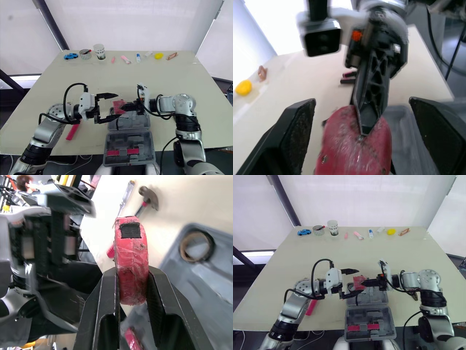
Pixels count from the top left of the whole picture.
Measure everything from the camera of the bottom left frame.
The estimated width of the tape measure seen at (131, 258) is 1.9cm.
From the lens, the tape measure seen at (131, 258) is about 7.7cm away.
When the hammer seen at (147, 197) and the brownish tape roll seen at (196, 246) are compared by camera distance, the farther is the hammer.
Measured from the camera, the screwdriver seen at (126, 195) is 36.6cm away.
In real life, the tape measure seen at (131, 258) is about 5.6cm long.
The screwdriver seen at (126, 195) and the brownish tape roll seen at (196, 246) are 25.3cm apart.
